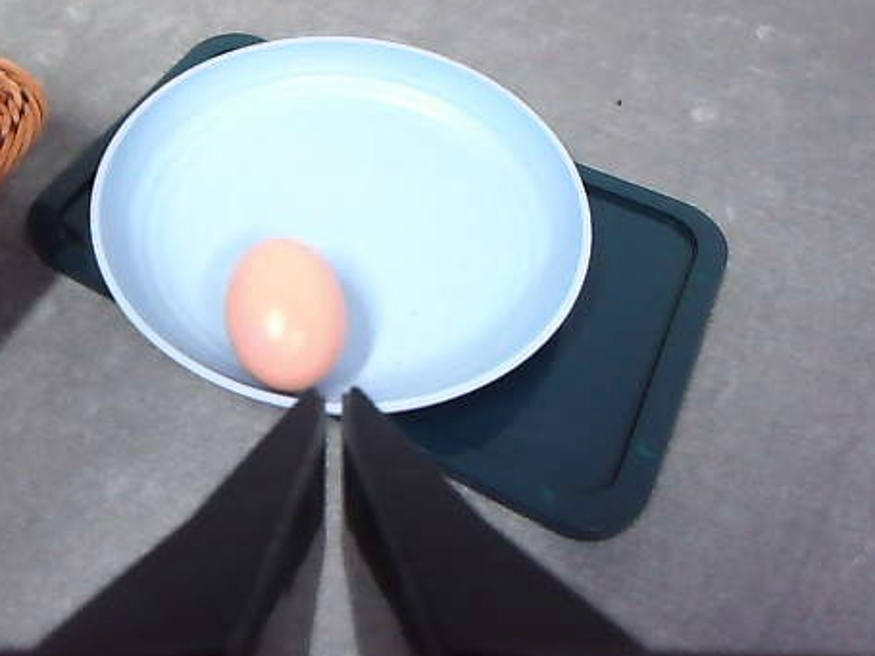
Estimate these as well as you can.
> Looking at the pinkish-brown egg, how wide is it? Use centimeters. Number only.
4.3
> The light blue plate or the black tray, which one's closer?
black tray
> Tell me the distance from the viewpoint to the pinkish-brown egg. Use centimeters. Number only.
29.7
